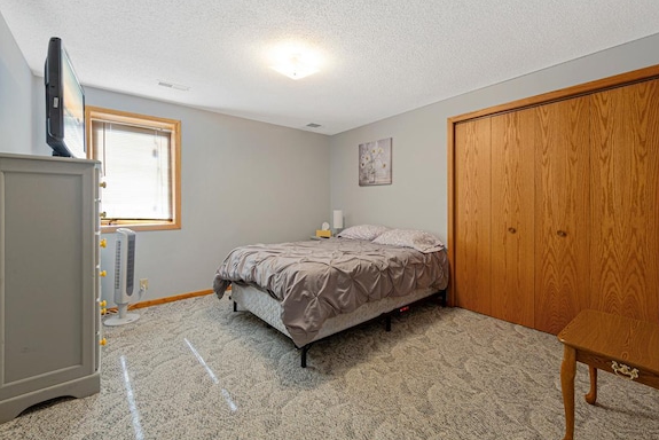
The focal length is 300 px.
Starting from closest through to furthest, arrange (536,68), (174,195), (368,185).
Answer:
1. (536,68)
2. (174,195)
3. (368,185)

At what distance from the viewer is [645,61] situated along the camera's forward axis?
2026 millimetres

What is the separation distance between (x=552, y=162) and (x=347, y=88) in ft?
6.74

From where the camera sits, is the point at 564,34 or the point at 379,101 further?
the point at 379,101

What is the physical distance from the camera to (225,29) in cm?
205

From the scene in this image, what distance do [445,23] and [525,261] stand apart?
2193mm

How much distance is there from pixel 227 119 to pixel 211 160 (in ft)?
2.00

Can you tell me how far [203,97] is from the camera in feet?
11.1

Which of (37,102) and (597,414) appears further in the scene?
(37,102)

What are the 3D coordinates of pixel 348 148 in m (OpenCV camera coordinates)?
(0.32, -1.15, 4.71)

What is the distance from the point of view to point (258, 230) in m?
4.33

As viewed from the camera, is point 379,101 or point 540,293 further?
point 379,101

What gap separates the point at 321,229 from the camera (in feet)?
16.3

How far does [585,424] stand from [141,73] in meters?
4.11

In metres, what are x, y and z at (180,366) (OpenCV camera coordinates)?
(-1.06, 1.05, 2.22)

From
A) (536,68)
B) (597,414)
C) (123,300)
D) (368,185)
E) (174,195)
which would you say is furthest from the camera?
(368,185)

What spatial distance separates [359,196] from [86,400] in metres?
3.59

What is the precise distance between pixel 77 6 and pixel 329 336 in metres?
2.79

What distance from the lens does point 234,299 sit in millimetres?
3151

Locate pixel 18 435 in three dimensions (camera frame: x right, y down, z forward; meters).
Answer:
(-1.53, 1.07, 1.58)

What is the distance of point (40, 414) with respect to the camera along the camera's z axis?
1726mm

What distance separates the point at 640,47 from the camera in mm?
2045

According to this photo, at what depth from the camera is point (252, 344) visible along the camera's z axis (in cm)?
253
